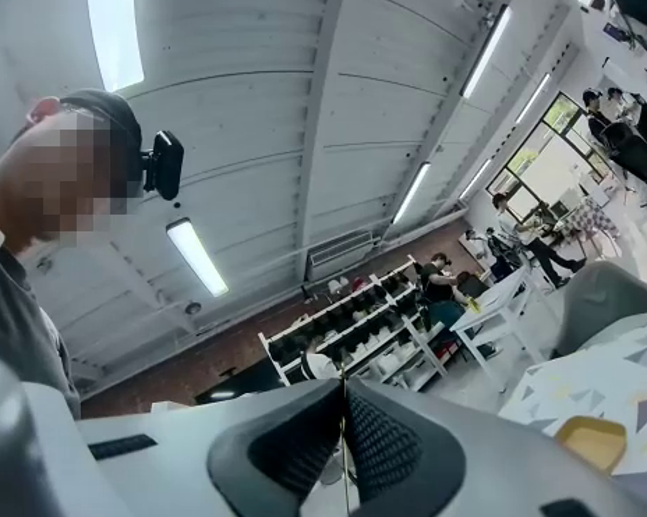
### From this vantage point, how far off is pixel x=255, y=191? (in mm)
~2133 mm

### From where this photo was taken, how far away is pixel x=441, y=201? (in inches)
~177.6 in

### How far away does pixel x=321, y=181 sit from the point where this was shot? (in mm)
~2512 mm

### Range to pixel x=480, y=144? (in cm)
~336.4 cm

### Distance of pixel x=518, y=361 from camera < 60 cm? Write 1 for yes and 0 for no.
0

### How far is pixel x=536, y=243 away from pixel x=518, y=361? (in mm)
~1756 mm

